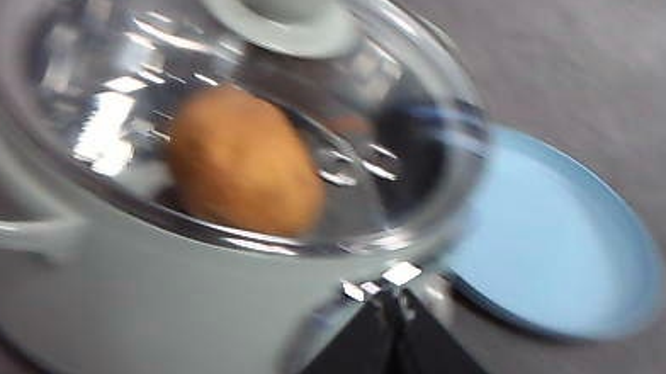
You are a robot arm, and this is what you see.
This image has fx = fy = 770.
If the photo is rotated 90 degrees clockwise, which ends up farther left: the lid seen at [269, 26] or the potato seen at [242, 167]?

The potato.

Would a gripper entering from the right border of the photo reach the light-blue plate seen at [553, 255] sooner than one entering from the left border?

Yes.

